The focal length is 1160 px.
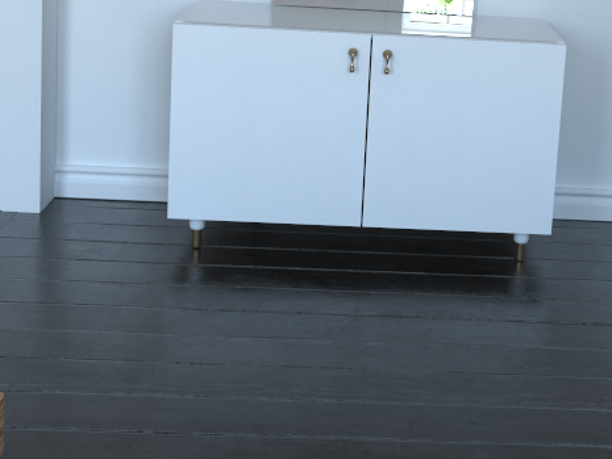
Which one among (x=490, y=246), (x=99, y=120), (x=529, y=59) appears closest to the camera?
(x=529, y=59)

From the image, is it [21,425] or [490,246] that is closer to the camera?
[21,425]

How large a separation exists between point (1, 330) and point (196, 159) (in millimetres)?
784

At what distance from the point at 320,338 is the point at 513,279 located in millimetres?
754

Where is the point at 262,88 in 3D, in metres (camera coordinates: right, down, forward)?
(-0.13, -0.43, 3.57)

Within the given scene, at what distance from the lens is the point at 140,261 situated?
3703 mm

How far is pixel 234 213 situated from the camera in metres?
3.70

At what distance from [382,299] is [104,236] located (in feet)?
3.29

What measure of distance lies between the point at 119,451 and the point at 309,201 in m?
1.25

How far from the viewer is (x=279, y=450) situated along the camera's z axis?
103 inches

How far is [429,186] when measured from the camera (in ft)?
11.9

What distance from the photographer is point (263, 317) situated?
3.31 metres

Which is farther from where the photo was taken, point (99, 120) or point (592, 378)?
point (99, 120)

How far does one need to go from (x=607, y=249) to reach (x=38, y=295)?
1823 millimetres

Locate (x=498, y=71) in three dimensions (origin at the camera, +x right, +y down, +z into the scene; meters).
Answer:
(0.59, -0.48, 3.50)

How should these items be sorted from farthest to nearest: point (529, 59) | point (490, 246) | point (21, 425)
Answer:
point (490, 246) > point (529, 59) > point (21, 425)

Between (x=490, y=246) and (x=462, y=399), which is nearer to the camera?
(x=462, y=399)

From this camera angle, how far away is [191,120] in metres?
3.61

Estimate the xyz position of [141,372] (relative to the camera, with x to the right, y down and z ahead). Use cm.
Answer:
(-39, 34, 297)

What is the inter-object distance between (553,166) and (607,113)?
63 centimetres

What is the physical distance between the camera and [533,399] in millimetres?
2864

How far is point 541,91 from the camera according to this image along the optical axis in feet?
11.5

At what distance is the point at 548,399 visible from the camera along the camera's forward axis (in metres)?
2.86
